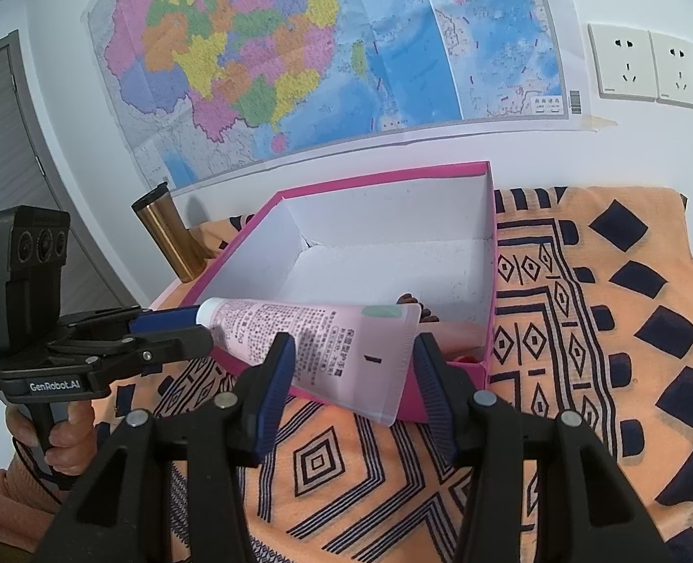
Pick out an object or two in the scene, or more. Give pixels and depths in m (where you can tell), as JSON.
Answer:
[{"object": "gold tumbler", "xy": [165, 235], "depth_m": 0.508}, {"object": "patterned cloth", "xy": [614, 350]}]

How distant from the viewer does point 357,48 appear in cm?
28.9

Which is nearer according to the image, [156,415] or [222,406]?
[222,406]

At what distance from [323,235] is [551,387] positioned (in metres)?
0.357

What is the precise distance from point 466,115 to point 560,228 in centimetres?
17.2

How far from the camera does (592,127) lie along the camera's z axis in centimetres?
22.9

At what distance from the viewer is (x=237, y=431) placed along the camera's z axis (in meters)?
0.070

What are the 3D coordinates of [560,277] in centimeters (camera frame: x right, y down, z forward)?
(23.1, -0.1, 27.6)

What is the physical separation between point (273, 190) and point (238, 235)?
0.174 metres

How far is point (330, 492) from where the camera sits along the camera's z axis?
0.201m

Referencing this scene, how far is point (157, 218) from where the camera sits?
48.5 cm

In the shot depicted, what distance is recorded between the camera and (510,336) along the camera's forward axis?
0.835ft

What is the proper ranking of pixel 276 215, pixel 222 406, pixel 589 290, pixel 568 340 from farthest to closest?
pixel 276 215 > pixel 589 290 > pixel 568 340 > pixel 222 406

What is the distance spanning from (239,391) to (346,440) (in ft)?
0.609

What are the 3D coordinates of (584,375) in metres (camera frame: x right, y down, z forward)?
(0.197, 0.082, 0.190)

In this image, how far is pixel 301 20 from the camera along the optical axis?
281 millimetres

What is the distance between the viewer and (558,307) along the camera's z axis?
25.1 cm

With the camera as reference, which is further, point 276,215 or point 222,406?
point 276,215
